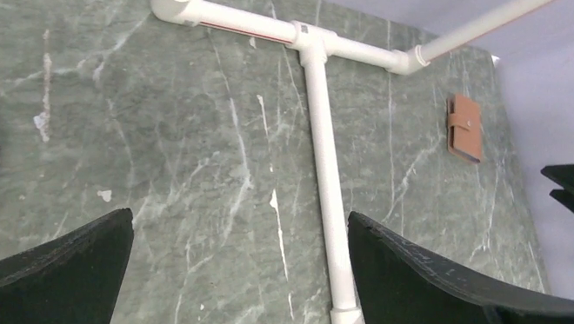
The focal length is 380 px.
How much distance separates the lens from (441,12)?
0.641 m

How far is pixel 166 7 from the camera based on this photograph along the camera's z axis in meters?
0.367

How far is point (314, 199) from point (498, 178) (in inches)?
17.68

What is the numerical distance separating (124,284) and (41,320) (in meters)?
0.250

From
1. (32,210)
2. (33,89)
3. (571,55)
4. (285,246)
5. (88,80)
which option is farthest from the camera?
(571,55)

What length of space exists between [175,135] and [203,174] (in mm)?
48

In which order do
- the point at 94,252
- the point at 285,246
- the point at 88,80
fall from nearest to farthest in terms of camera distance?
1. the point at 94,252
2. the point at 88,80
3. the point at 285,246

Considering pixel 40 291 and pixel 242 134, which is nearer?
pixel 40 291

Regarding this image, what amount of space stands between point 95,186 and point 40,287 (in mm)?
257

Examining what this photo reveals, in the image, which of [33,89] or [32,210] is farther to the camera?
[33,89]

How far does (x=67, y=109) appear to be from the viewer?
0.315 meters

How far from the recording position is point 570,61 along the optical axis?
30.48 inches

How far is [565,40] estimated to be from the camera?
30.64 inches

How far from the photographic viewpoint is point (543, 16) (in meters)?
0.696

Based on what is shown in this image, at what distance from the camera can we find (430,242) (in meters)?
0.561

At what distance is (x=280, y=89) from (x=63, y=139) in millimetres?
251

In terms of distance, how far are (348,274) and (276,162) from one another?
14.9 centimetres

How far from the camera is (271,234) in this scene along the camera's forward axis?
406mm

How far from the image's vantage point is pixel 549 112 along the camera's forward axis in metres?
0.799

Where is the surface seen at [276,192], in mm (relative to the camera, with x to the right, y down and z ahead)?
(-13, 34, 423)

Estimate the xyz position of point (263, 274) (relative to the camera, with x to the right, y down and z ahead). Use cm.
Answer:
(-2.4, 11.8, 38.9)

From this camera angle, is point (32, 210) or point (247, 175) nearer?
point (32, 210)

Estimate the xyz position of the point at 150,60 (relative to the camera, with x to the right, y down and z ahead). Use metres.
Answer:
(-0.138, -0.103, 0.373)
